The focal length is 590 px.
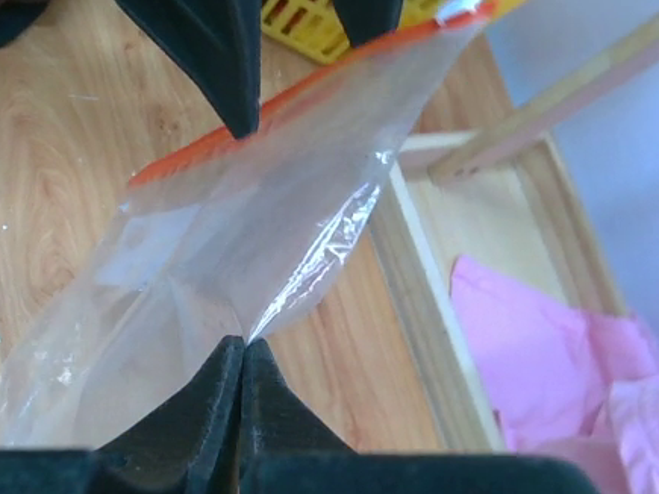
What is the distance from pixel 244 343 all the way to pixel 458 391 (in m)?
0.371

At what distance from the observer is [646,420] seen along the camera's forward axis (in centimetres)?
31.1

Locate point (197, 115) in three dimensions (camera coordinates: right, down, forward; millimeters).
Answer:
(-111, -109, 489)

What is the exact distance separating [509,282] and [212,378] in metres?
0.528

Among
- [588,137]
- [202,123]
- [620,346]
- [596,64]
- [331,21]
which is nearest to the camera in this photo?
[596,64]

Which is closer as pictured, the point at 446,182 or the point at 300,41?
the point at 300,41

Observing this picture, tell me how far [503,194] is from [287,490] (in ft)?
2.104

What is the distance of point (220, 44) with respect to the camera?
21.7 centimetres

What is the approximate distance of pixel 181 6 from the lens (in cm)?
21.3

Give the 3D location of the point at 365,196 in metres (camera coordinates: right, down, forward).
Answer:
(0.010, -0.014, 0.166)

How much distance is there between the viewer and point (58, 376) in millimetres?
337

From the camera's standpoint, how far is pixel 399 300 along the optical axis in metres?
0.516

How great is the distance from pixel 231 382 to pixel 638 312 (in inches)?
25.24

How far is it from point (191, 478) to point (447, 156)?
0.538m

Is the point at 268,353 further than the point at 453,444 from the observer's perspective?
No

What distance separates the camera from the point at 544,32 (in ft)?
2.296

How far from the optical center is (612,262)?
667 millimetres

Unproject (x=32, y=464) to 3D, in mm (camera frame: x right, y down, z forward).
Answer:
(-17, 12, 31)

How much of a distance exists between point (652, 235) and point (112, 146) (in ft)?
1.745

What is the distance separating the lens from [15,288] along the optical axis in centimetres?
36.7

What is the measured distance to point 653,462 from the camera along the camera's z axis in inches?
11.81

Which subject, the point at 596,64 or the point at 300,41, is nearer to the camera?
the point at 596,64

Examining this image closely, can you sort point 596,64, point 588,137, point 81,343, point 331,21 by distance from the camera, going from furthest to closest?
1. point 588,137
2. point 331,21
3. point 596,64
4. point 81,343
